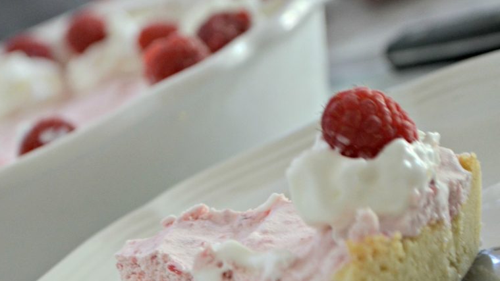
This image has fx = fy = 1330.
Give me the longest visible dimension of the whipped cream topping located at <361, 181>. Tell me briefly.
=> Best guess, 0.035 meters.
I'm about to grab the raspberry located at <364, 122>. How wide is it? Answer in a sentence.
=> That'd be about 0.020 meters.
